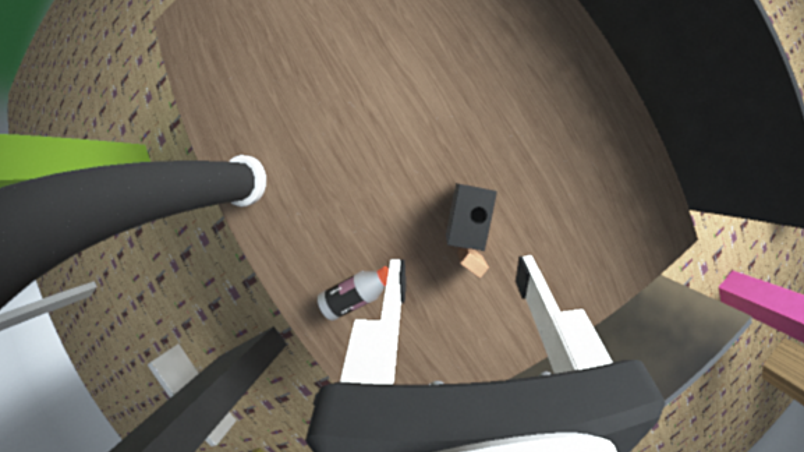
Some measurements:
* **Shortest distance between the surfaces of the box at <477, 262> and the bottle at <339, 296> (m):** 0.11
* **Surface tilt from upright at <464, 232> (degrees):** 90
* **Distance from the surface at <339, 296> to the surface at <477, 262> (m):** 0.22
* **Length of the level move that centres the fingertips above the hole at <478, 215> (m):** 0.04
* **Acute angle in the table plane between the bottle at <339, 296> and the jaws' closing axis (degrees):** 29
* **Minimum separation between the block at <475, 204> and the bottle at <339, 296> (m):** 0.11
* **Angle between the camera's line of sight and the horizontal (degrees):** 80
